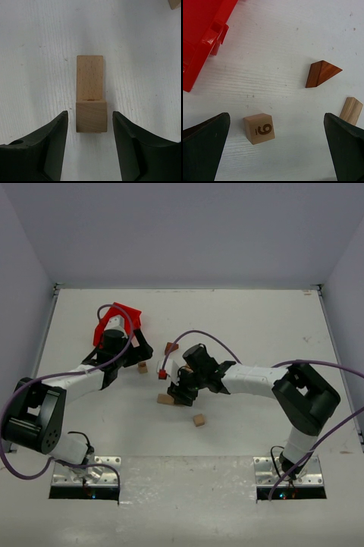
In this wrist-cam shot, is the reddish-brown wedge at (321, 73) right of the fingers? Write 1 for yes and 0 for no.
1
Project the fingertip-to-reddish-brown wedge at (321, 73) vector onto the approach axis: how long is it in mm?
99
